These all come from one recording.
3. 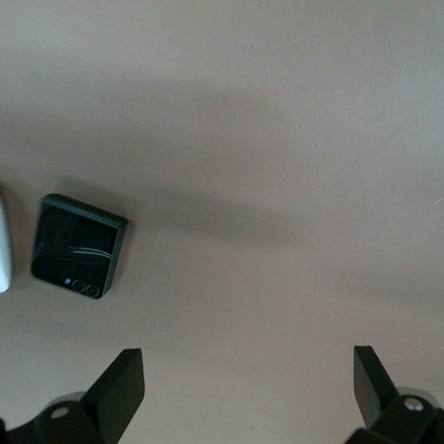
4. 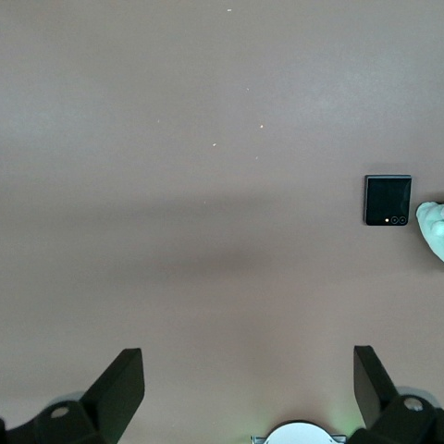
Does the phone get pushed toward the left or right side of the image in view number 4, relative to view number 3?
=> right
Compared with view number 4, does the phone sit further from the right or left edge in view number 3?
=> right
